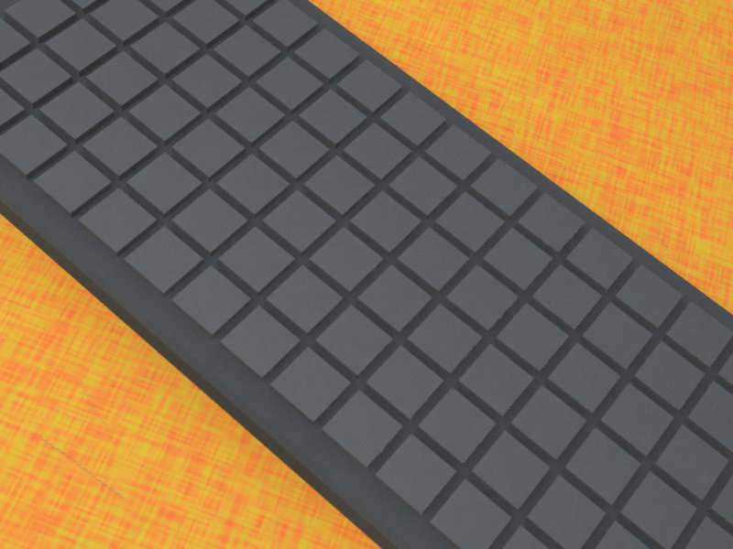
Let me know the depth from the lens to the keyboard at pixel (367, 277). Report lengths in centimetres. 30.3
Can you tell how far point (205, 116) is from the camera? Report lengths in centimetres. 32.3
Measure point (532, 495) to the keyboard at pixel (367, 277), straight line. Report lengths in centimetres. 8.0
